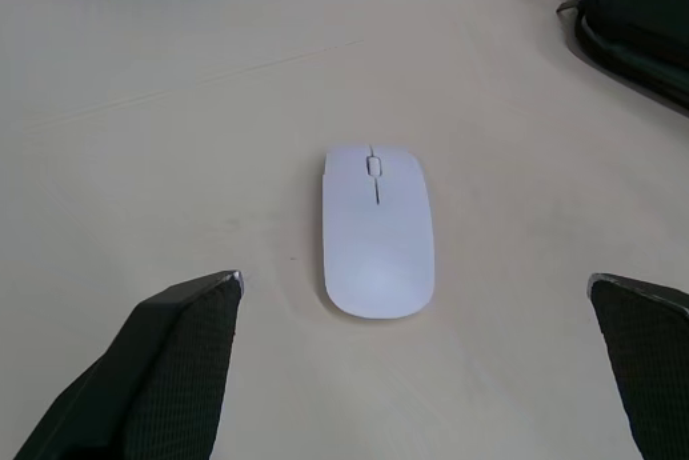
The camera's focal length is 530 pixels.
### will need to grip the mouse, how wide is it
(A) 56 mm
(B) 98 mm
A

### Let me know the depth of the mouse.
(A) 139 mm
(B) 276 mm
B

